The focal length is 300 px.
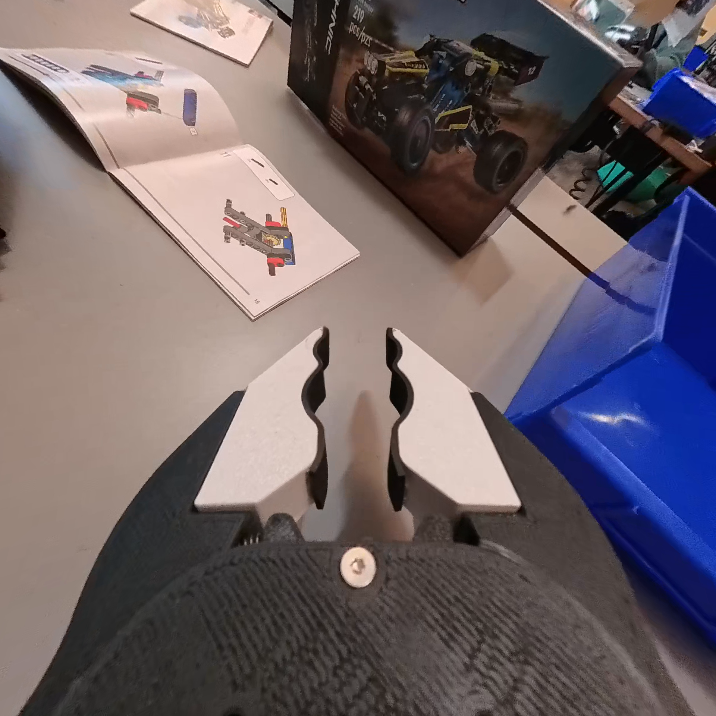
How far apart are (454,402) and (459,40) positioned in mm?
250

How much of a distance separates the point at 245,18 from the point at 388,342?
0.461 meters

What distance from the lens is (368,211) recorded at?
10.41 inches

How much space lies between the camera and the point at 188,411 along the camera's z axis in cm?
14.4

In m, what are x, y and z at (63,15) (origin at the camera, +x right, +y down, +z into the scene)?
(-0.240, -0.279, 0.245)

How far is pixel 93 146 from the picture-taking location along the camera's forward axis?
18.1cm

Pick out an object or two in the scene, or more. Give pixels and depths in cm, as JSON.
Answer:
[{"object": "blue bin", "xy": [619, 407], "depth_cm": 25.4}, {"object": "open manual", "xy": [232, 217], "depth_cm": 20.6}, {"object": "open white instruction booklet", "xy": [217, 201], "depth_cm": 20.6}]

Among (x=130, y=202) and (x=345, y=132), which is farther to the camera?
(x=345, y=132)

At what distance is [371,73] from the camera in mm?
243

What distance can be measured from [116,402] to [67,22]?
0.334 m

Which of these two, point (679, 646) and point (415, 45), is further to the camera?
point (415, 45)

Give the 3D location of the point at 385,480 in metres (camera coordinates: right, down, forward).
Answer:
(0.014, 0.065, 0.161)

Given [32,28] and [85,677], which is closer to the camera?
[85,677]

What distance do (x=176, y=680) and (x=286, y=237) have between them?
0.220 m

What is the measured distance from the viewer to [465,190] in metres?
0.242

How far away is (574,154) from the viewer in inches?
115.77

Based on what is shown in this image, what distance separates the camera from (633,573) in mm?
185

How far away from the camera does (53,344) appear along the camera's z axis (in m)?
0.137
